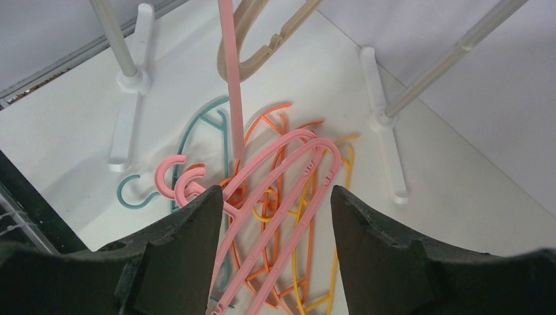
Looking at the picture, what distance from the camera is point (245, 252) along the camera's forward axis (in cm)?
50.1

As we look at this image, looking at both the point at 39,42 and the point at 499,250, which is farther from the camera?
the point at 499,250

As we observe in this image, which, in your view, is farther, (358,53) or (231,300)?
(358,53)

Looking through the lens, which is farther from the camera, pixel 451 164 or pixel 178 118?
pixel 451 164

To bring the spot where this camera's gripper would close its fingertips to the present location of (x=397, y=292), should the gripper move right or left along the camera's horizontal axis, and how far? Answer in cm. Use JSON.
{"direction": "right", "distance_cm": 3.0}

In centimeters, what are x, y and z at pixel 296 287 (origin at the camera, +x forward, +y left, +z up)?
(47.8, -2.8, -21.9)

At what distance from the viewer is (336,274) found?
513 millimetres

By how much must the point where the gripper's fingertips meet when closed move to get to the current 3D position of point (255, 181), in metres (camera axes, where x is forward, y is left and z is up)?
(0.394, 0.046, -0.029)

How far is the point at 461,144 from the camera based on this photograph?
25.84 inches

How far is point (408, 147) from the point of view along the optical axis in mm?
629

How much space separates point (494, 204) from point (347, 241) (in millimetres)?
678

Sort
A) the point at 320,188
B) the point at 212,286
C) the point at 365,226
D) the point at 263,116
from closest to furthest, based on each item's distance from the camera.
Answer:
the point at 365,226 < the point at 212,286 < the point at 320,188 < the point at 263,116

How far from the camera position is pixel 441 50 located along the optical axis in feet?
1.856

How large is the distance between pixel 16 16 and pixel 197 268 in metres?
0.647

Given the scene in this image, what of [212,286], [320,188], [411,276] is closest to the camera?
[411,276]

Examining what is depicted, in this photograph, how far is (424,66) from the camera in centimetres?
61.7

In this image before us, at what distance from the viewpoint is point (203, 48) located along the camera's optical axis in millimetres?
621

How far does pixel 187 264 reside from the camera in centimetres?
9.0

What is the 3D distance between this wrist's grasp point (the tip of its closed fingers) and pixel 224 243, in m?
0.357

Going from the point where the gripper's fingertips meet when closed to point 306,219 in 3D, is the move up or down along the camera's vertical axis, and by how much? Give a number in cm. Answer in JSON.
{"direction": "down", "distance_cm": 9.3}

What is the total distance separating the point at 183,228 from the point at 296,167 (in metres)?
0.482

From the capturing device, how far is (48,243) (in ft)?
1.493

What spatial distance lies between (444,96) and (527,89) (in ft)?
0.484

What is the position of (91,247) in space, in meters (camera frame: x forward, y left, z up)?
(0.463, 0.312, -0.148)

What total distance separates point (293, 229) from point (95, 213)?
1.132 feet

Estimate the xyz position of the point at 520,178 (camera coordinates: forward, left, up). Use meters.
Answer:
(0.633, -0.544, -0.048)

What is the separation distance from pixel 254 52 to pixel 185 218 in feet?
1.975
